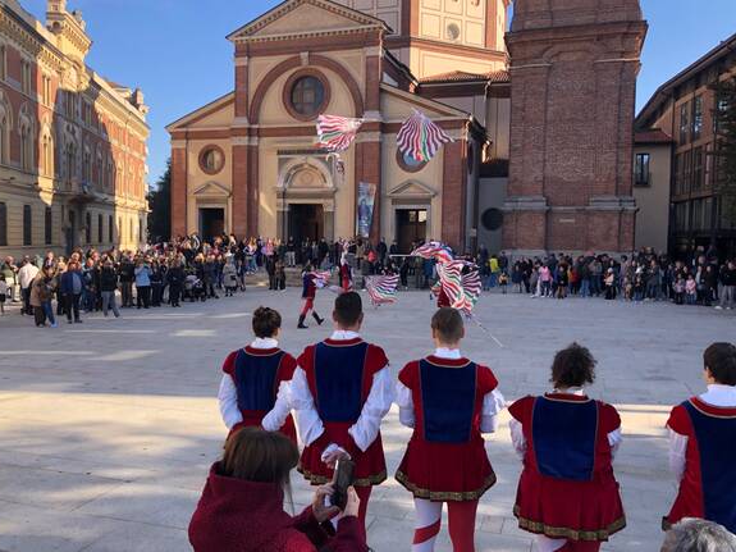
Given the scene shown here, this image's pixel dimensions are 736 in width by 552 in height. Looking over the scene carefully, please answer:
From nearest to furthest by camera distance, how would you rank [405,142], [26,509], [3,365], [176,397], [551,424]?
[551,424] → [26,509] → [176,397] → [3,365] → [405,142]

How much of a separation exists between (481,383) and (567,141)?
3065 cm

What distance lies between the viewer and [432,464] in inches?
155

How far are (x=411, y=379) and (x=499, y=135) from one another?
134ft

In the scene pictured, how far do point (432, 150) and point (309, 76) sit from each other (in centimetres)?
2198

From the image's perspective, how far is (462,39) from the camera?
146 ft

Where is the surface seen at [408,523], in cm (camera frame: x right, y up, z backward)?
(33, -199, -508)

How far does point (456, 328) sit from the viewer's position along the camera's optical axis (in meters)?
3.98

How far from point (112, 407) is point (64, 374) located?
2.68 meters

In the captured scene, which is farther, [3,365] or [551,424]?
[3,365]

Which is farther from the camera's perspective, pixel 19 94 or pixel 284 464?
pixel 19 94

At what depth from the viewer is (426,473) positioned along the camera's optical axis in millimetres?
3952

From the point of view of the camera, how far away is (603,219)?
31588 mm

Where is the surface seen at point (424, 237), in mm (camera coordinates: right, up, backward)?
(3222, 2195, -35990)

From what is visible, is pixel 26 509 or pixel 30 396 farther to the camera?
pixel 30 396

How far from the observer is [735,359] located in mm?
3564

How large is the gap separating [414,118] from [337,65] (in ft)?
64.9

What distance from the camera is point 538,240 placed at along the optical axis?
32598mm

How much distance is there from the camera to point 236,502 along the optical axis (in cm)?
219

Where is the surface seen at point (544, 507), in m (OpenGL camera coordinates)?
(0.99, -1.29, -3.51)

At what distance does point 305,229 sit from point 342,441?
3482 centimetres

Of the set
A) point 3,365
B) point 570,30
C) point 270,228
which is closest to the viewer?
point 3,365

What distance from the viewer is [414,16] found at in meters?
42.6
